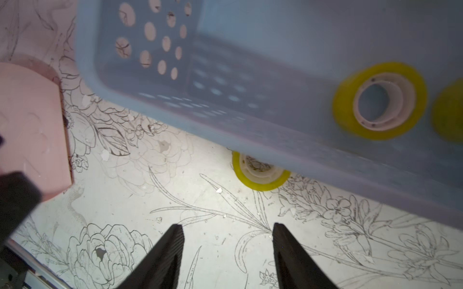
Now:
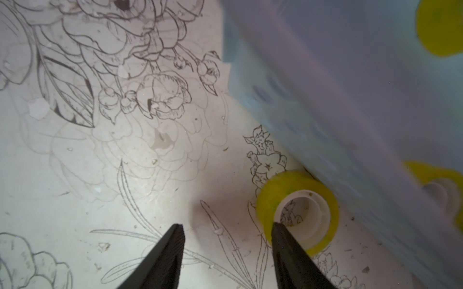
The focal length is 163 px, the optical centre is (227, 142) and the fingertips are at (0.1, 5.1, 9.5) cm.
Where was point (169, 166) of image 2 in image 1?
[173, 159]
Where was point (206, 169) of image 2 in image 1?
[194, 152]
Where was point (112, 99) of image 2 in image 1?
[132, 134]
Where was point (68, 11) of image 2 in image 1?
[98, 100]
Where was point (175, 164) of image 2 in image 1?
[176, 156]
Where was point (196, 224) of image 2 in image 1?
[203, 190]
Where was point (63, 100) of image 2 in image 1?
[112, 146]
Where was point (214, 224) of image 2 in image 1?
[214, 186]
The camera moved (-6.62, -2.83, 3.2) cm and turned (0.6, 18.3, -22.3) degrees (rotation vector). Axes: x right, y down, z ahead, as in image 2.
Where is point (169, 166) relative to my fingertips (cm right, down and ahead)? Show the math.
In image 1: (173, 159)
Lens distortion: small
Without the rotation = (173, 159) rotated by (-0.6, -18.3, 22.3) degrees = (104, 127)
Parallax in x = 104 - 169 = -65 px
Pixels from centre = 104 - 227 = -123 px
Depth = (focal length * move right - pixels from centre * move ahead) / parallax = (163 * (-6.62) - (-123) * 3.2) / (-65) = (-1079.06 - (-393.6)) / (-65) = -685.46 / (-65) = 10.5 cm
Right of the camera = (x - centre x) * depth / focal length = (169 - 227) * 10.5 / 163 = -3.7 cm
Down from the camera = (y - centre y) * depth / focal length = (166 - 142) * 10.5 / 163 = 1.5 cm
Offset = (right, down, depth) - fingertips = (-3.7, 1.5, 10.5) - (0.1, 5.1, 9.5) = (-3.8, -3.6, 1.0) cm
Would the fingertips close on that exact spot? no
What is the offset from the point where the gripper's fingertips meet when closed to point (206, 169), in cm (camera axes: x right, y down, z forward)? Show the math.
In image 1: (194, 152)
Lens distortion: small
Without the rotation = (194, 152) rotated by (-0.6, -18.3, 22.3) degrees = (133, 129)
Parallax in x = 133 - 206 = -73 px
Pixels from centre = 133 - 227 = -94 px
Depth = (focal length * move right - pixels from centre * move ahead) / parallax = (163 * (-6.62) - (-94) * 3.2) / (-73) = (-1079.06 - (-300.8)) / (-73) = -778.26 / (-73) = 10.7 cm
Right of the camera = (x - centre x) * depth / focal length = (206 - 227) * 10.7 / 163 = -1.4 cm
Down from the camera = (y - centre y) * depth / focal length = (169 - 142) * 10.7 / 163 = 1.8 cm
Offset = (right, down, depth) - fingertips = (-1.4, 1.8, 10.7) - (0.1, 5.1, 9.5) = (-1.5, -3.3, 1.2) cm
Would the fingertips close on that exact spot? no
